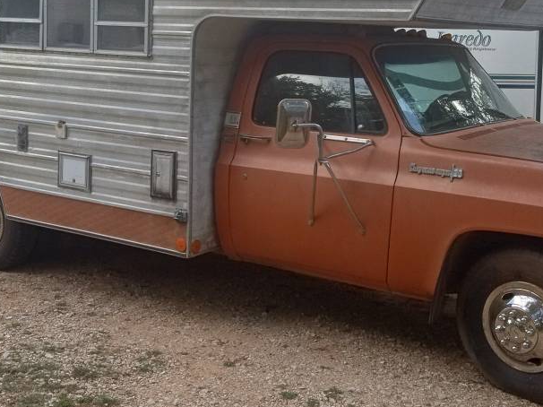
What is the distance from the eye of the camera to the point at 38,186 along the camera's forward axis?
6737 mm

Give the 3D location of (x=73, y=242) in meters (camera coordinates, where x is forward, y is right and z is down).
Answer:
(8.22, -1.73, 0.34)

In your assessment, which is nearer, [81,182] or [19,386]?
[19,386]

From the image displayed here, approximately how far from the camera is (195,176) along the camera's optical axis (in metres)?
5.88

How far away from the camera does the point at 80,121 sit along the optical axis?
6430 millimetres

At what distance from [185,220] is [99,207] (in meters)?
0.81

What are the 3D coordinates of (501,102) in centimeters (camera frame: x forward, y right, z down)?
(624, 152, -67)

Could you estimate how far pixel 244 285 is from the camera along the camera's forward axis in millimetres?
6989

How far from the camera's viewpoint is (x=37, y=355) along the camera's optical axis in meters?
5.55

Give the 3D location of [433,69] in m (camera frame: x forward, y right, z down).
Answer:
(5.84, 1.01, -0.83)

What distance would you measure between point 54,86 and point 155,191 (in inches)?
46.9

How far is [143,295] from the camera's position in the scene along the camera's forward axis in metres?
6.79

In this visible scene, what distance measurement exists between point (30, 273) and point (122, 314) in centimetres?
129

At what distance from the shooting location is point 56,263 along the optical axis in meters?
7.60

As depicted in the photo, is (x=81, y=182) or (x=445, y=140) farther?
(x=81, y=182)

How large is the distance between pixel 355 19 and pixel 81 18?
2207mm

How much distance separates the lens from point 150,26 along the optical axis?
5960mm

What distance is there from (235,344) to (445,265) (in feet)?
4.73

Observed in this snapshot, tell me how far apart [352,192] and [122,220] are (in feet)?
5.65

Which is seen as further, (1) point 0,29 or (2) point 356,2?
(1) point 0,29

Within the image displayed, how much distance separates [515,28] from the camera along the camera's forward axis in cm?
613
